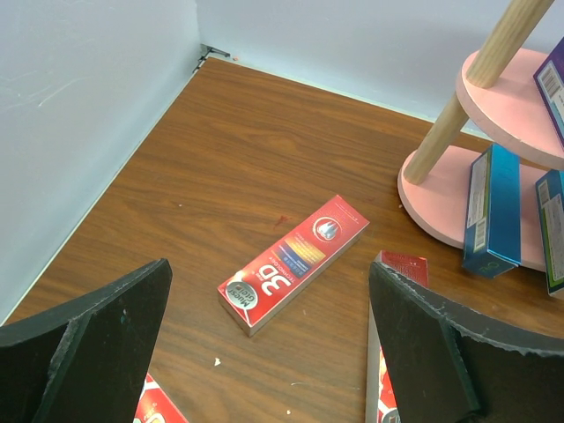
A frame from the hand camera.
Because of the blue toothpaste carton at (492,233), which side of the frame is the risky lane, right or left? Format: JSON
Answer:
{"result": "right"}
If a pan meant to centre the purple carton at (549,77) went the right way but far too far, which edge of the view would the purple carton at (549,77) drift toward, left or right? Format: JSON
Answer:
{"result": "left"}
